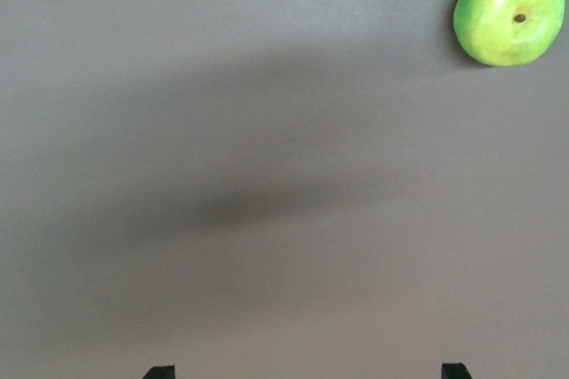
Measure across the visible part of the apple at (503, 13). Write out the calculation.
True span ≈ 8.3 cm
Opposite edges: (454, 13), (564, 13)
Apparent span = 564 - 454 = 110 px
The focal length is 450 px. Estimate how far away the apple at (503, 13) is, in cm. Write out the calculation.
Depth = focal length × true span / apparent span = 450 × 8.3 / 110 = 34.0 cm
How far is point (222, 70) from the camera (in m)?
0.402
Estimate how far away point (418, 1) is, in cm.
38.7
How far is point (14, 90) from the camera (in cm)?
39.9
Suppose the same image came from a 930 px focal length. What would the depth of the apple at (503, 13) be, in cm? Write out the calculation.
Depth = focal length × true span / apparent span = 930 × 8.3 / 110 = 70.2 cm
